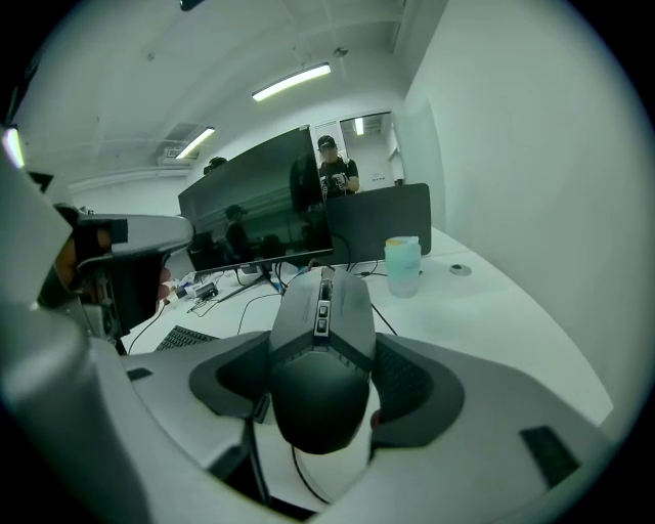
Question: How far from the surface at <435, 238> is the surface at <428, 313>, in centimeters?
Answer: 48.7 centimeters

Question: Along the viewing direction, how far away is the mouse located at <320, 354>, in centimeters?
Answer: 8.3 centimeters

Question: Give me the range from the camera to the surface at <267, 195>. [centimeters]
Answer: 40.1 centimeters

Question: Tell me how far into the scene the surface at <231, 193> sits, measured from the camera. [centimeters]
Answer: 41.8 centimeters

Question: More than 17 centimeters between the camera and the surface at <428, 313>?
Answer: Yes

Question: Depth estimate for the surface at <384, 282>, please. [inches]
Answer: 16.6 inches

